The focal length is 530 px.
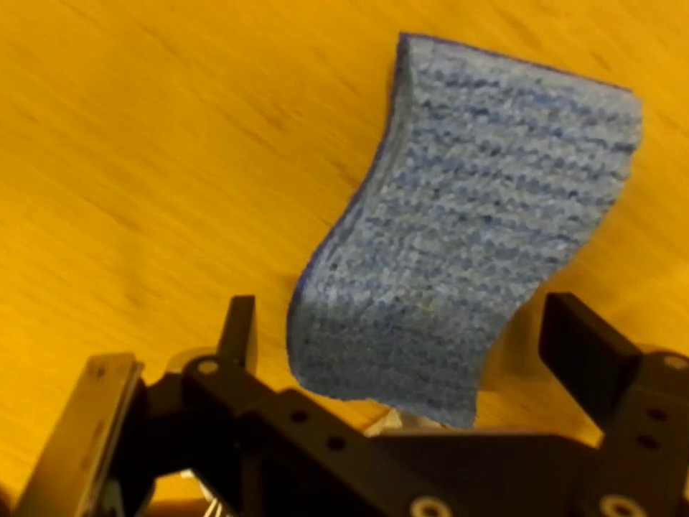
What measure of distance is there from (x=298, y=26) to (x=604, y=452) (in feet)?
0.403

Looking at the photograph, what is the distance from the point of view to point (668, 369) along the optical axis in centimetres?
12.1

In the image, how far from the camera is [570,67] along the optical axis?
0.500 ft

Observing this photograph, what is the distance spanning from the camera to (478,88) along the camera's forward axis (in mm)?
128

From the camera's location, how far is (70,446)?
8.6cm

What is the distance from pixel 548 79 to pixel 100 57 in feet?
0.393

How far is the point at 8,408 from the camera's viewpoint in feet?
0.658

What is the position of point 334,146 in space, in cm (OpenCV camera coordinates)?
(-0.3, -3.4, 16.0)

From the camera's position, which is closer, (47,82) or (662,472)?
(662,472)

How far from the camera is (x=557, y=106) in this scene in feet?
0.427

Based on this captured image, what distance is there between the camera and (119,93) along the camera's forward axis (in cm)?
15.0

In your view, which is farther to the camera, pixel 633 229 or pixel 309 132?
pixel 633 229

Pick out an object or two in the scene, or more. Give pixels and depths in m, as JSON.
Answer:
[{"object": "sponge", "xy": [458, 215], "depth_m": 0.141}]

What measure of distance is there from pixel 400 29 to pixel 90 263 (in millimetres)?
124

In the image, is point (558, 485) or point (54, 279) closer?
point (558, 485)

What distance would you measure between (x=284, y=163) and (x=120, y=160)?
5.1cm

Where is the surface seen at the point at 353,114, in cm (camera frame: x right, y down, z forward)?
(0.2, -4.2, 15.5)

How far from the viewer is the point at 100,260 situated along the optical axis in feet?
0.570
